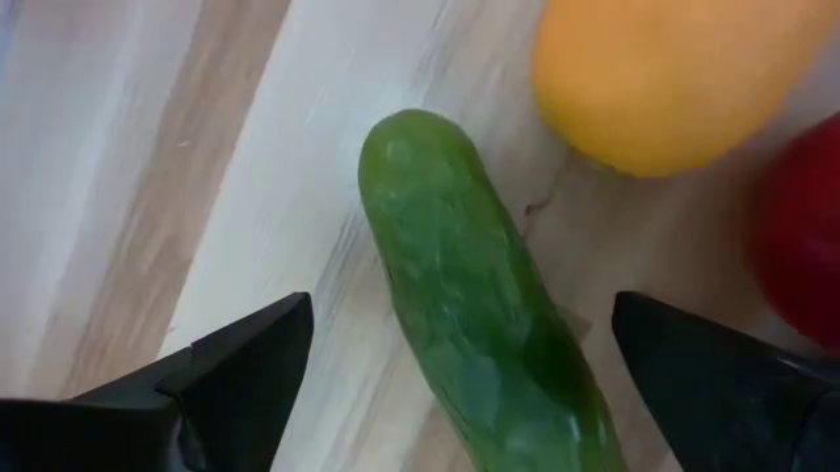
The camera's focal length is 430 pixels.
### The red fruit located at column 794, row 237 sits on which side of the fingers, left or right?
right

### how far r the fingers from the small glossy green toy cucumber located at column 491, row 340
9 millimeters

